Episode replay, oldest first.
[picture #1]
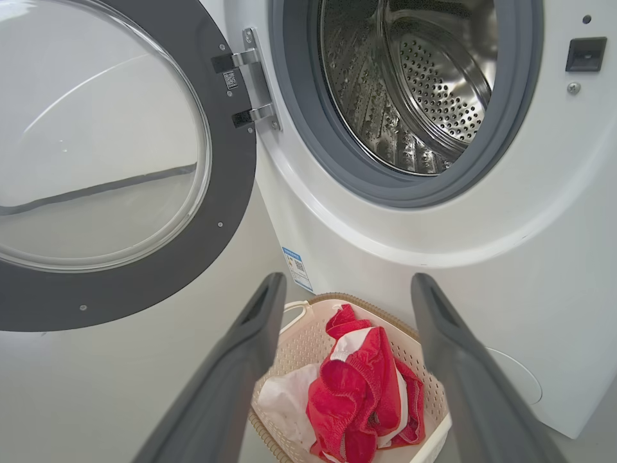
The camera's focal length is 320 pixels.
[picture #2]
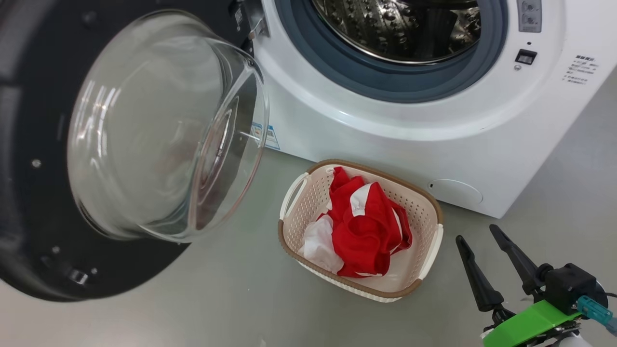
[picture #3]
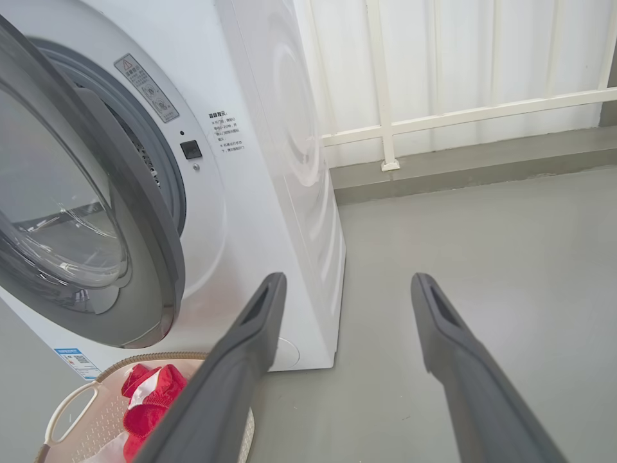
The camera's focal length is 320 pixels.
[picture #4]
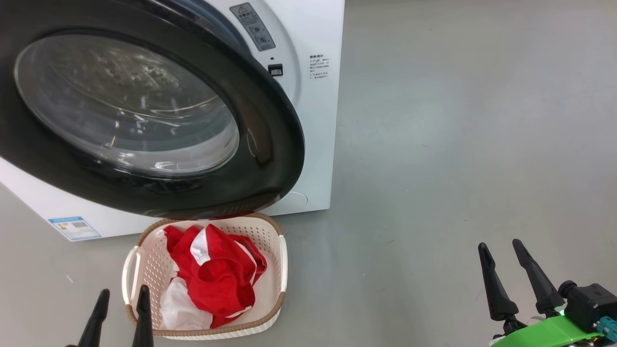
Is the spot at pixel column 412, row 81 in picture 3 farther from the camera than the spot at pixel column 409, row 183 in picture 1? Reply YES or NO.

YES

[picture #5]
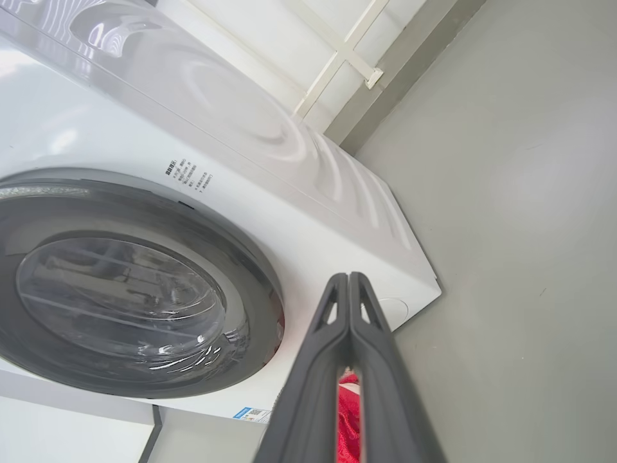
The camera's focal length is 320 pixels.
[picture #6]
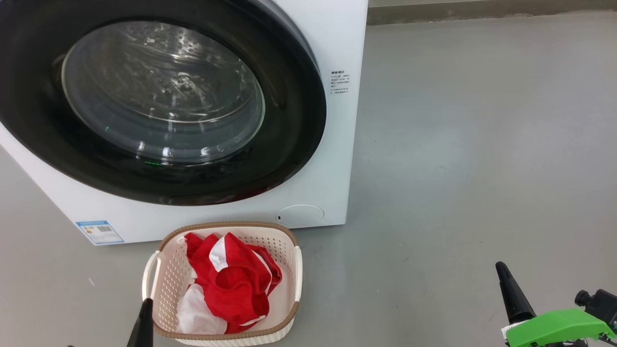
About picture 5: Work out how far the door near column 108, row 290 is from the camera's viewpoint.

556 millimeters

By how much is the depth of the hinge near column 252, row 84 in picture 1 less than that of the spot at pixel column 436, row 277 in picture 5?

131 millimeters

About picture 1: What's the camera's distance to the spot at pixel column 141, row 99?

447 millimeters

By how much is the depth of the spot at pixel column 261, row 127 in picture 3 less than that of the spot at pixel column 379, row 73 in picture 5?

795 millimeters

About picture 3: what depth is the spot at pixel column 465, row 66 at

1186 millimeters

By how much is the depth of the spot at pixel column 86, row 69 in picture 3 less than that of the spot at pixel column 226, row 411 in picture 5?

352 millimeters

